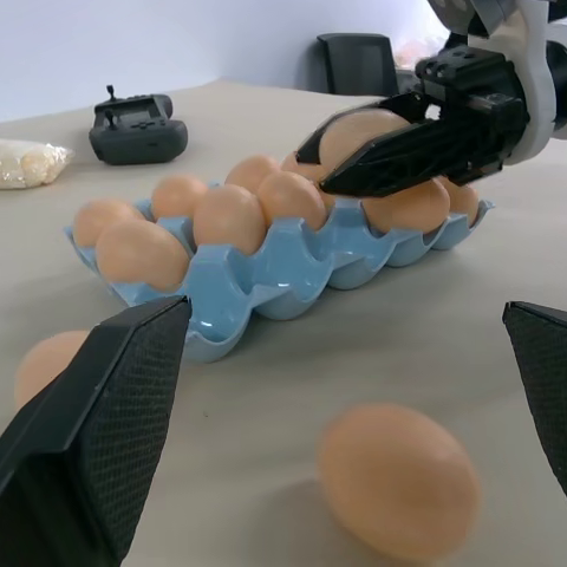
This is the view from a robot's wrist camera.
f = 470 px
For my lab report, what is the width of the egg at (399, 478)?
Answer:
The egg at (399, 478): about 4.7 centimeters.
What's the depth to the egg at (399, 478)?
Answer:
Its depth is about 12.3 centimeters.
